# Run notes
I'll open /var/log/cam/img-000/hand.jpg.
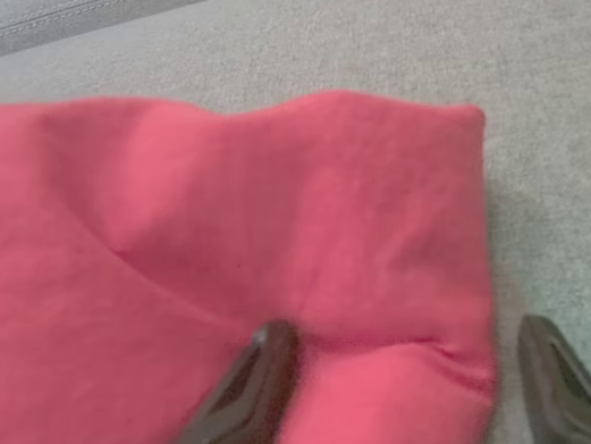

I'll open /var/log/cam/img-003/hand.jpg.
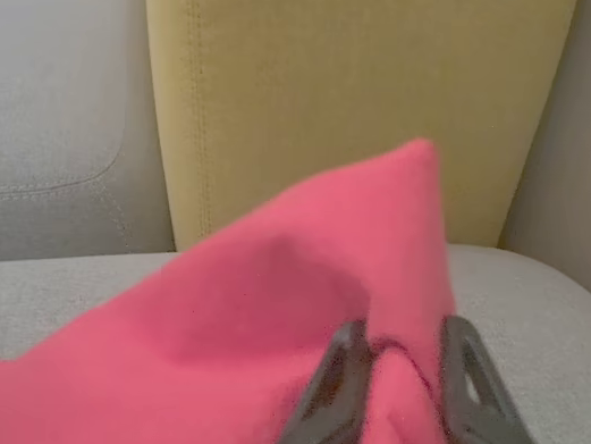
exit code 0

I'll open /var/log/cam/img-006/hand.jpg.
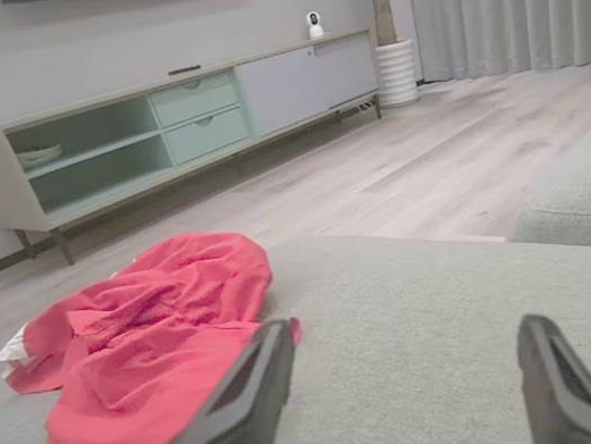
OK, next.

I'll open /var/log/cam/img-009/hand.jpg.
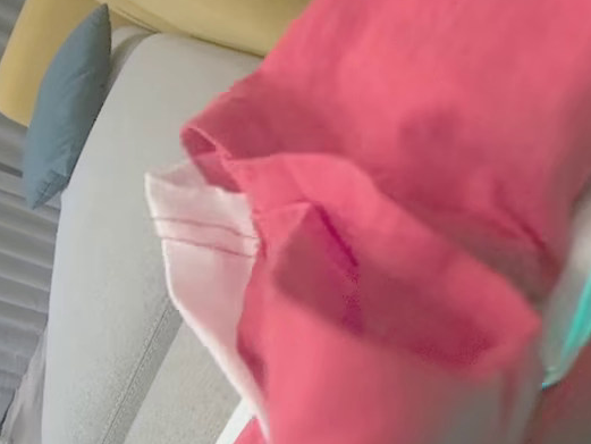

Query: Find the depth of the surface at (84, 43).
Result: 1606 millimeters from the camera.
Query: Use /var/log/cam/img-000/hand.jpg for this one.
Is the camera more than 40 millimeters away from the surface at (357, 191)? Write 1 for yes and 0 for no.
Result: 1
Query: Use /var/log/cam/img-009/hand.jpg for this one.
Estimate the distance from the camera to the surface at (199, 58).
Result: Somewhere near 796 millimeters.
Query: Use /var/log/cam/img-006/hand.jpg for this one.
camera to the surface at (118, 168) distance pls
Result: Close to 2308 millimeters.
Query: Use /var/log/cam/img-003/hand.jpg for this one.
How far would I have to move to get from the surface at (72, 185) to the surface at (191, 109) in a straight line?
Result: About 133 millimeters, straight-line.
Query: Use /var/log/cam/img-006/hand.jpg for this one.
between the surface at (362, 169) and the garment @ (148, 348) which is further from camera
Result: Farther: the surface at (362, 169)
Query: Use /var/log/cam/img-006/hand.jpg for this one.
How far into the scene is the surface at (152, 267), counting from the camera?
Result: Looks like 528 millimeters.
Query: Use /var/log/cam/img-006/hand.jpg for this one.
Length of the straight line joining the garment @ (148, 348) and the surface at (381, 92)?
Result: It comes to 3278 millimeters.
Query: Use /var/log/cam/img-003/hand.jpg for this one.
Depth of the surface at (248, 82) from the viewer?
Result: It's 401 millimeters away.
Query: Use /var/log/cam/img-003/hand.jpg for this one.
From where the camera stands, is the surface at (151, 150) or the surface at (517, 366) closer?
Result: Closer: the surface at (517, 366)
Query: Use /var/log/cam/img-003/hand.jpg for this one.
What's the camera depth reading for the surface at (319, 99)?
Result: About 408 millimeters from the camera.
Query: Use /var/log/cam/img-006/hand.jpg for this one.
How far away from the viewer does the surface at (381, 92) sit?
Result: Depth: 3486 millimeters.
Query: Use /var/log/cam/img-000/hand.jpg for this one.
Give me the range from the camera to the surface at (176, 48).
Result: Roughly 241 millimeters from the viewpoint.
